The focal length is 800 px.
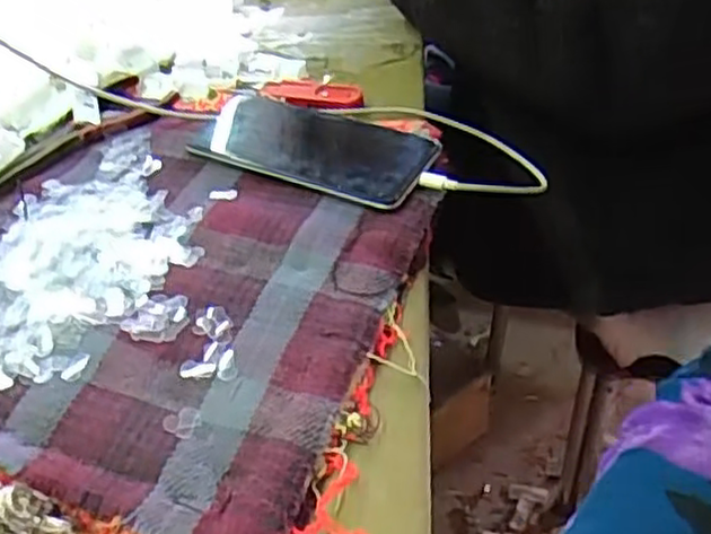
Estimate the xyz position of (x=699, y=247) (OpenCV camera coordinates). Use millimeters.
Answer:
(310, -17, 734)

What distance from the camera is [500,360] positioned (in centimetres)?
138.0

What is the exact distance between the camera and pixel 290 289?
44.6 centimetres

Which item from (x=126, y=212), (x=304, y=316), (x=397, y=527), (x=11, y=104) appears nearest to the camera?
(x=397, y=527)

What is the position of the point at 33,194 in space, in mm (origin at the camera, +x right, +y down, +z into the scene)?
(-212, -48, 521)

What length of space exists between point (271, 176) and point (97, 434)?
0.210 metres

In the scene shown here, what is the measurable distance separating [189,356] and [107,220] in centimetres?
13.1

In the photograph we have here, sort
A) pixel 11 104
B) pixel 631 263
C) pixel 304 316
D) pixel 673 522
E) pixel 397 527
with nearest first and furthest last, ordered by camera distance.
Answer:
pixel 673 522 < pixel 397 527 < pixel 304 316 < pixel 11 104 < pixel 631 263

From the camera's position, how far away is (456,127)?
1.965ft

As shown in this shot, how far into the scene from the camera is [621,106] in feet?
2.090

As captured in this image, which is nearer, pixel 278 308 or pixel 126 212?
pixel 278 308

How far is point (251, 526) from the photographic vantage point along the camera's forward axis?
338 mm

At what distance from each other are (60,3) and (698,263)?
0.641m

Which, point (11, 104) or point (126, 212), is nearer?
point (126, 212)

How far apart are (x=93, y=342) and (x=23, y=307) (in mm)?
52

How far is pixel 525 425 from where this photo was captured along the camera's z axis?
1.358 meters

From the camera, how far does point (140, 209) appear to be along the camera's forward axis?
503 millimetres

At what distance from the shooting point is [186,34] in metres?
0.764

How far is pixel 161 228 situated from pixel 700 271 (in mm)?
516

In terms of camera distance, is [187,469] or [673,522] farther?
[187,469]

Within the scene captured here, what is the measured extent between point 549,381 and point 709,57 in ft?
2.791

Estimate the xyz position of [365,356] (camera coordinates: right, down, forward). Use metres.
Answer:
(0.005, 0.045, 0.408)

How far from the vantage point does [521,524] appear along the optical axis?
117.3 cm
